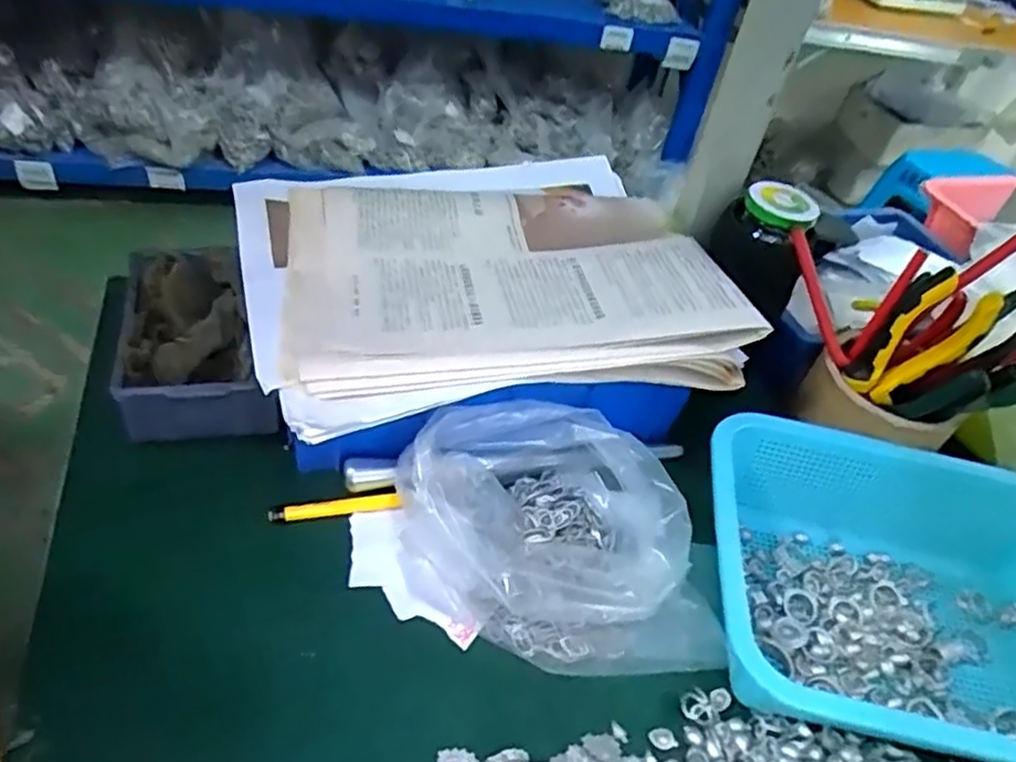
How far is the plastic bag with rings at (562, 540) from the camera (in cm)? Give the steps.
Edge pixels: (401, 534), (692, 534)
Real span ≈ 16.8 cm
Span in pixels = 692 - 401 = 291 px
Focal length ≈ 710 px
Depth = focal length · real span / span in pixels = 710 · 16.8 / 291 = 41.0 cm
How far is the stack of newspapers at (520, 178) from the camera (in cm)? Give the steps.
Edge pixels: (282, 418), (742, 354)
Real span ≈ 30.8 cm
Span in pixels = √((742 - 282)² + (418 - 354)²) = 464 px
Depth = focal length · real span / span in pixels = 710 · 30.8 / 464 = 47.1 cm
